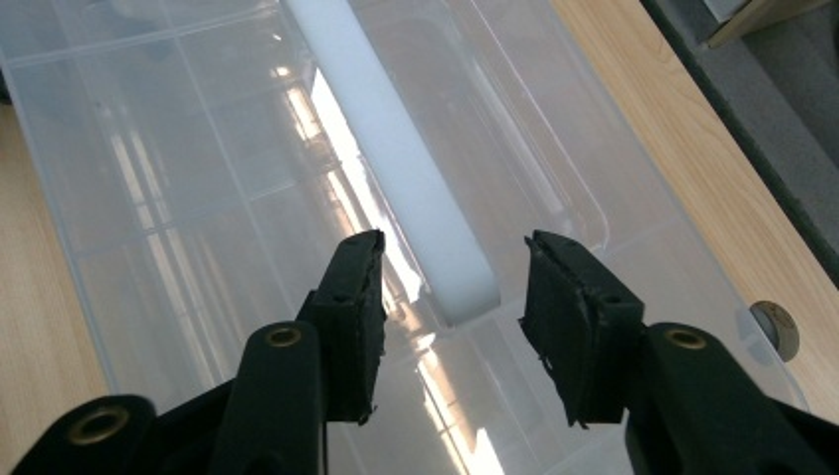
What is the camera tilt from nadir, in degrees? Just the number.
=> 20
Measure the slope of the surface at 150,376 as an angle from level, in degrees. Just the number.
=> 0
